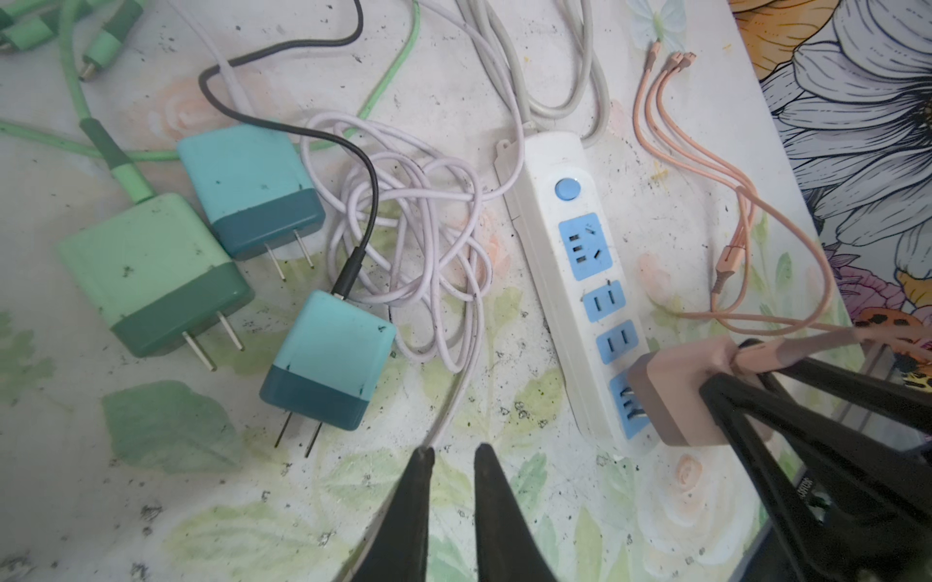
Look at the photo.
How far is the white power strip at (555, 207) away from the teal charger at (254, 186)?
approximately 15.2 centimeters

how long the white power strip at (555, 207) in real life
approximately 18.3 centimeters

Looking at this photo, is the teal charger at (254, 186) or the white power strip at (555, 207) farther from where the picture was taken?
the white power strip

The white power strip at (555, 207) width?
approximately 5.7 centimeters

